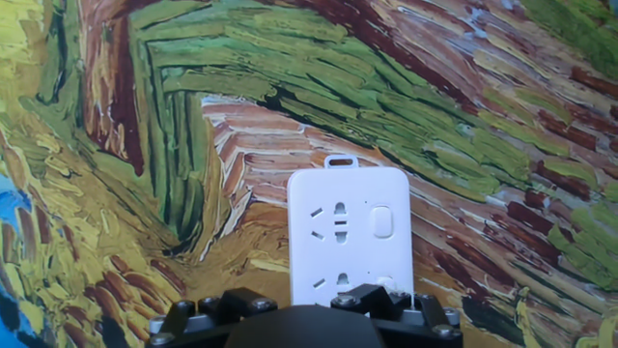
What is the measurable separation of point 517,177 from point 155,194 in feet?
0.774

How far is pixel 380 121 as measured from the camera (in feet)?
0.934

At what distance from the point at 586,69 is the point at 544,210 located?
0.331ft

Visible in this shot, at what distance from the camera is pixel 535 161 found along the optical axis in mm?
297

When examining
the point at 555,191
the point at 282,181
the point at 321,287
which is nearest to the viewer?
the point at 321,287

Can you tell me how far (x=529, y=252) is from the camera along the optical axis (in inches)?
11.68

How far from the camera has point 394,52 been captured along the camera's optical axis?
28.5 centimetres

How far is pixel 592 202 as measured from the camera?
301 mm

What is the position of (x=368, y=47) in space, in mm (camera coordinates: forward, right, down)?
(283, 37, -79)

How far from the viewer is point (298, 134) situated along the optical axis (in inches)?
10.98

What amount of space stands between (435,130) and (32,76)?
0.251 metres

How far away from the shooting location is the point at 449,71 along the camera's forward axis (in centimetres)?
28.9

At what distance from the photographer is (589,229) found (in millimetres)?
301

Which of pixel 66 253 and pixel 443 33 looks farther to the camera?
pixel 443 33

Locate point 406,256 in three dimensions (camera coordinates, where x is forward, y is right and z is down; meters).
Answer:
(0.259, 0.056, 0.051)

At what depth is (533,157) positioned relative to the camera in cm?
29.6

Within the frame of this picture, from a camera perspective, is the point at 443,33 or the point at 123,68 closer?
the point at 123,68

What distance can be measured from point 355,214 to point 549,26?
0.187 m

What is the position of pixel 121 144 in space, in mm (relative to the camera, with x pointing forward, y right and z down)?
(267, -116, -15)

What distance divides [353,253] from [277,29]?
147mm

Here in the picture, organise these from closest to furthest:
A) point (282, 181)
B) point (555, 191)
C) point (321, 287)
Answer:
point (321, 287) → point (282, 181) → point (555, 191)

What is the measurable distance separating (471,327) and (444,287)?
0.107ft

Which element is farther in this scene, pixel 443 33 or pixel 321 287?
pixel 443 33
